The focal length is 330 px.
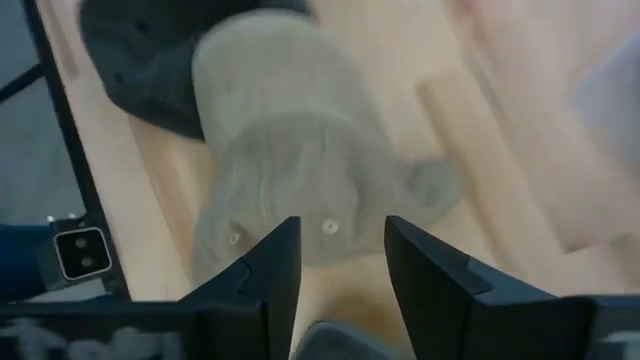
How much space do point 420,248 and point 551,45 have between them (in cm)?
23.3

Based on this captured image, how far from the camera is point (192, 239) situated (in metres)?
0.301

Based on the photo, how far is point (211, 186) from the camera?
0.298 metres

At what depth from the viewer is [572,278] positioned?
22.2cm

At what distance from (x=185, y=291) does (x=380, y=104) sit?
24.2cm

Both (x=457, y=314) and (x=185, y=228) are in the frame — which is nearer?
(x=457, y=314)

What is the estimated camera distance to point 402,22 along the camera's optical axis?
25.7 cm

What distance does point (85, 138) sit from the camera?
340 mm

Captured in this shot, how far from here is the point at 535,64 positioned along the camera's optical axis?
0.758 ft

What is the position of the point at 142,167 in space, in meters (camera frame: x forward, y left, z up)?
(0.319, 0.174, 0.014)

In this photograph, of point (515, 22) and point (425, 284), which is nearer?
point (425, 284)

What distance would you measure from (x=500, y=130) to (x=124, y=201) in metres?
0.343

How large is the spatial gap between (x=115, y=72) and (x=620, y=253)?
41.0 cm

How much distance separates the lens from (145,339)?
35 mm

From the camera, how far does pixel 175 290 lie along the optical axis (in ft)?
0.996

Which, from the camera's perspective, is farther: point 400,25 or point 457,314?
point 400,25

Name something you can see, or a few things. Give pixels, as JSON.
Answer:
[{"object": "tan cap", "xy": [290, 141]}]

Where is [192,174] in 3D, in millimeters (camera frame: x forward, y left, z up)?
(305, 118, 6)
